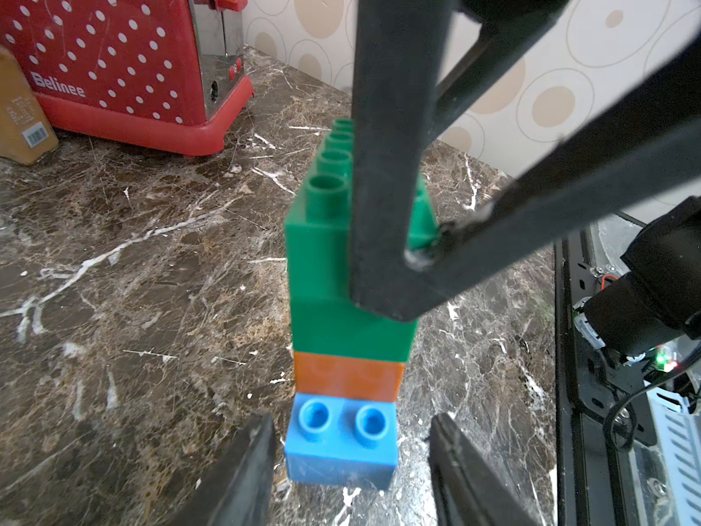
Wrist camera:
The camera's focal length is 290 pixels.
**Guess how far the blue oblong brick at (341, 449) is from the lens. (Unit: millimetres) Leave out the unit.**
81

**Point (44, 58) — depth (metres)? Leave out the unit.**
0.259

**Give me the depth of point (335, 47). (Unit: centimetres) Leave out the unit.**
57.4

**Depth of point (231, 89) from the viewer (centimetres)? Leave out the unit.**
36.1

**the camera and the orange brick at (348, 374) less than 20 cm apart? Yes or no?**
Yes

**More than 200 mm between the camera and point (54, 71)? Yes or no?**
Yes

